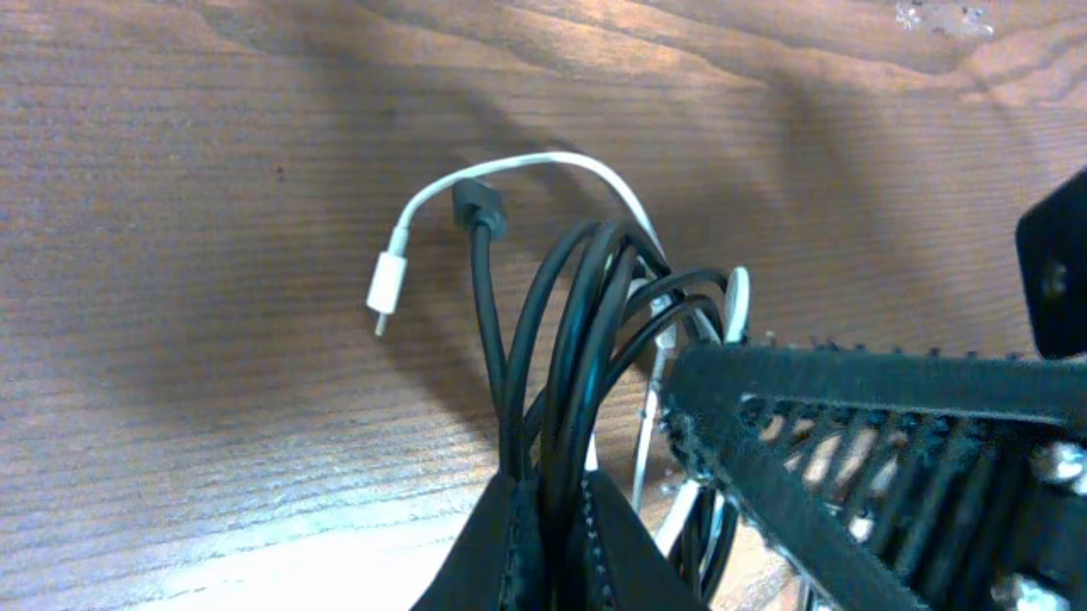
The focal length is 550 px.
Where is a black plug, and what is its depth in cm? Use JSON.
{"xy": [478, 197], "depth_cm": 17.3}
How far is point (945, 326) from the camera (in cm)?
27.0
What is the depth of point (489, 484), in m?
0.085
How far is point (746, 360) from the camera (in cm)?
10.9
